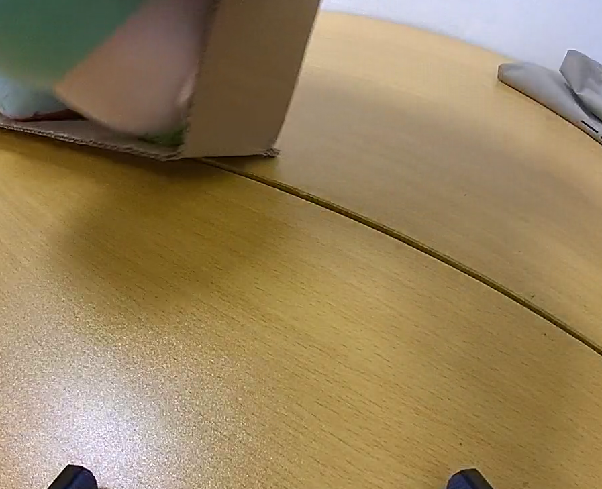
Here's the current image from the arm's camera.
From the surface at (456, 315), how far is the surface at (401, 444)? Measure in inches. ~2.5 inches.
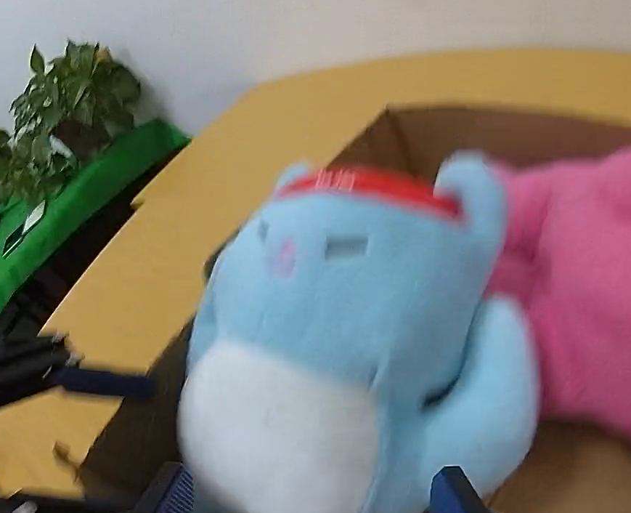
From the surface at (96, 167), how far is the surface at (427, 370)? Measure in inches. ~42.7 inches.
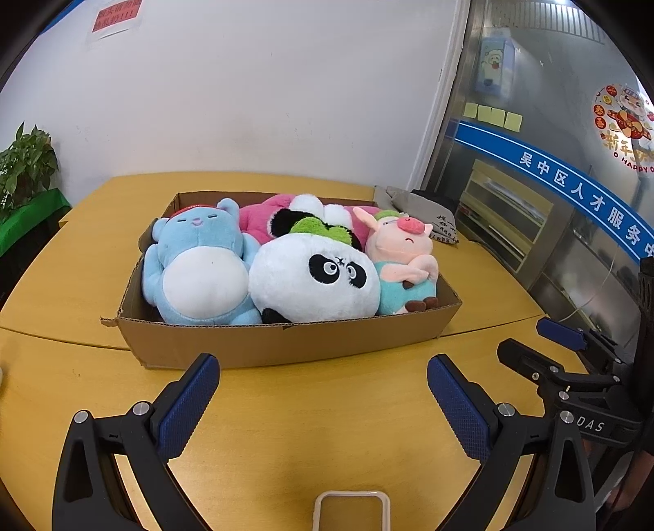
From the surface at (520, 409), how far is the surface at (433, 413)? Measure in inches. ~7.7 inches.
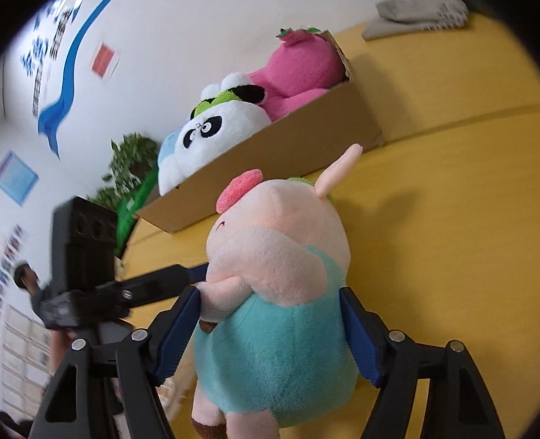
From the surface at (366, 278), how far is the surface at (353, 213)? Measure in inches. ~2.8 inches.
